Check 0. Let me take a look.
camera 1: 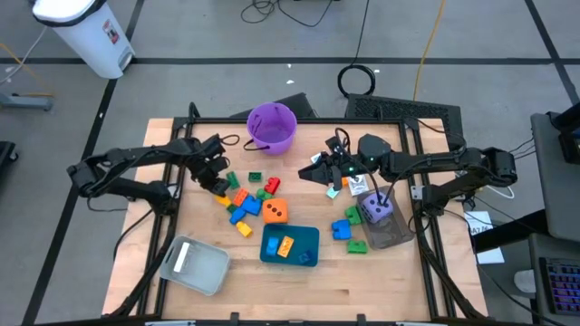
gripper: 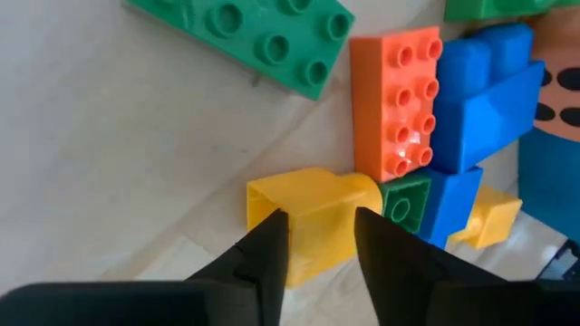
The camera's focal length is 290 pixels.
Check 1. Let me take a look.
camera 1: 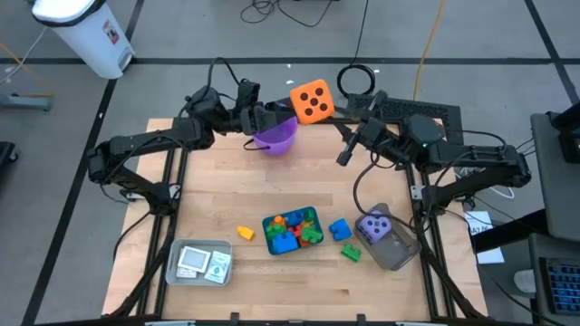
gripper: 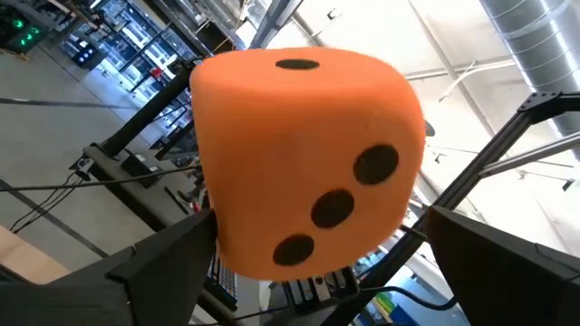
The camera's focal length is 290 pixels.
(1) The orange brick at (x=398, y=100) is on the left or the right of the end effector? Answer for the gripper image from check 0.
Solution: It's right for the orange brick at (x=398, y=100).
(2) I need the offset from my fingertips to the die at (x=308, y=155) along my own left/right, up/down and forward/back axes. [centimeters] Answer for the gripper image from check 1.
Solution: Roughly 0.5 centimeters left, 2.8 centimeters up and 1.3 centimeters back.
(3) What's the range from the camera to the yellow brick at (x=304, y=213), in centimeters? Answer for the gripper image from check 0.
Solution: Somewhere near 9.6 centimeters.
